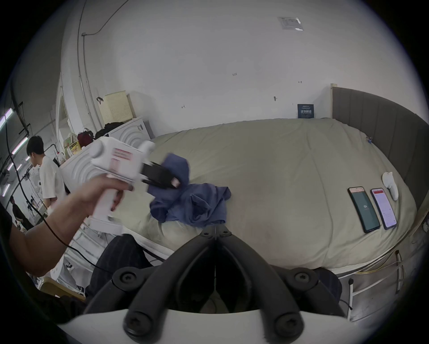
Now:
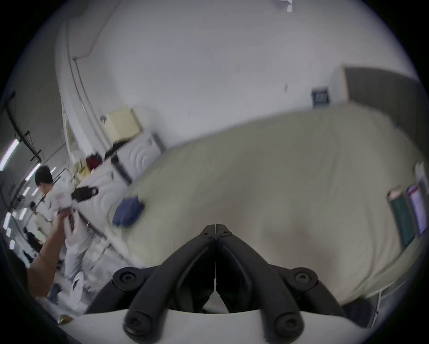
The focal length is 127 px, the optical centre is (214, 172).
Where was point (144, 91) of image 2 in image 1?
[144, 78]
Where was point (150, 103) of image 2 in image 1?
[147, 91]
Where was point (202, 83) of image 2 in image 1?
[200, 81]
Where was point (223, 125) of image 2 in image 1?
[212, 122]
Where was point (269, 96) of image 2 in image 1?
[258, 103]
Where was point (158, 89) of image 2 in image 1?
[158, 79]
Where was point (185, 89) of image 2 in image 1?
[183, 83]
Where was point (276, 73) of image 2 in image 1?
[269, 83]
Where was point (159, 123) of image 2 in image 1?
[152, 111]
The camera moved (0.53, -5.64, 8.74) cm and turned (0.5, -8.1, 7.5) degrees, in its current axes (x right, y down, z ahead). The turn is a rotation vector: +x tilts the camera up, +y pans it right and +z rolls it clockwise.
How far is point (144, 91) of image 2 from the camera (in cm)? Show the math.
Same point in image 1: (144, 78)
Lens distortion: too large to triangulate
Estimated depth ≈ 122.9 cm
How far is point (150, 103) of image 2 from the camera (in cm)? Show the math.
Same point in image 1: (147, 91)
Lens distortion: too large to triangulate
Estimated depth ≈ 132.7 cm
